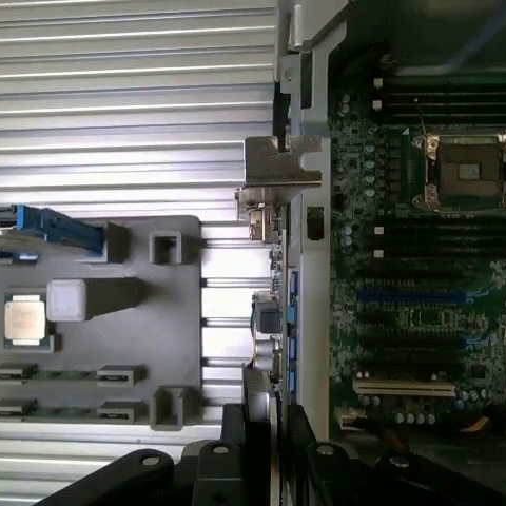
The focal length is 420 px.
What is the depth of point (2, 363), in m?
0.422
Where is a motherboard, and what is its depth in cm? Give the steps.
Location: (450, 253)
Opposite edges: (449, 78), (449, 424)
Size in pixels = 424 − 78 = 346 px
Physical size ≈ 31.6 cm
Distance from the camera = focal length × physical size ÷ size in pixels = 420 × 31.6 ÷ 346 = 38.4 cm
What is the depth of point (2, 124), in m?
0.444
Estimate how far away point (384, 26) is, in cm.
31.9
